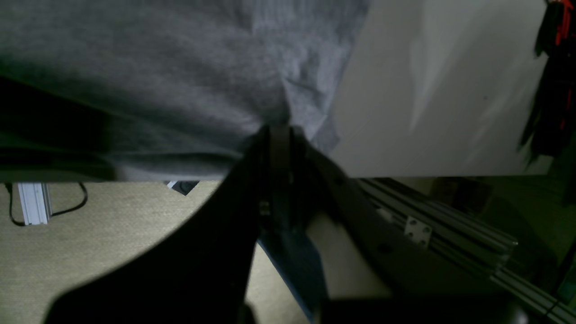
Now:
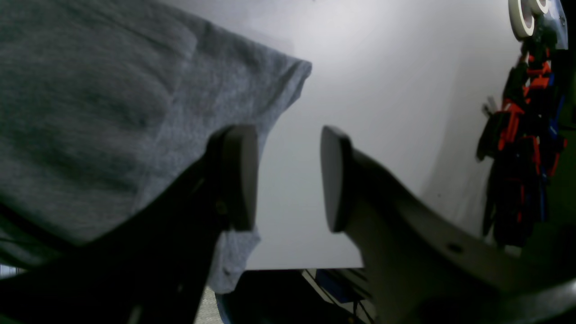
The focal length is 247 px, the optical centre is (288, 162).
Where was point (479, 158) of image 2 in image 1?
[537, 53]
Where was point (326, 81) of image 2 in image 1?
out of view
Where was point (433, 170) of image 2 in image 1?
[480, 68]
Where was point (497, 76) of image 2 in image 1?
out of view
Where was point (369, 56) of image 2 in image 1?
out of view
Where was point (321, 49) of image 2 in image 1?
out of view
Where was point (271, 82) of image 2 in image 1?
out of view
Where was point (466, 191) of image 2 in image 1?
[512, 94]
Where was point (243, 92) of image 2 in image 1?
out of view
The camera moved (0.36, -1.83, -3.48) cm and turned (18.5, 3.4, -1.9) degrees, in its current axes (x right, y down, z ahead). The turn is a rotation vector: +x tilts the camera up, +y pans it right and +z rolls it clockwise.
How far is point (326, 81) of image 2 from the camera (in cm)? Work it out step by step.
In image 1: out of view, so can't triangulate
Depth by eye: about 26.6 cm
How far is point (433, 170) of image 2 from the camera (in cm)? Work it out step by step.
In image 1: (480, 68)
Lens distortion: small
Corrected for the turn = (480, 68) rotated by (-18.5, -3.4, 1.9) degrees = (449, 159)
Disparity in x = 449 - 433 = 16 px
Pixels from centre = 449 - 288 = 161 px
Depth = (focal length * move right - pixels from centre * move ahead) / disparity = (247 * 0.36 - 161 * (-3.48)) / 16 = (88.92 - (-560.28)) / 16 = 649.2 / 16 = 40.6 cm
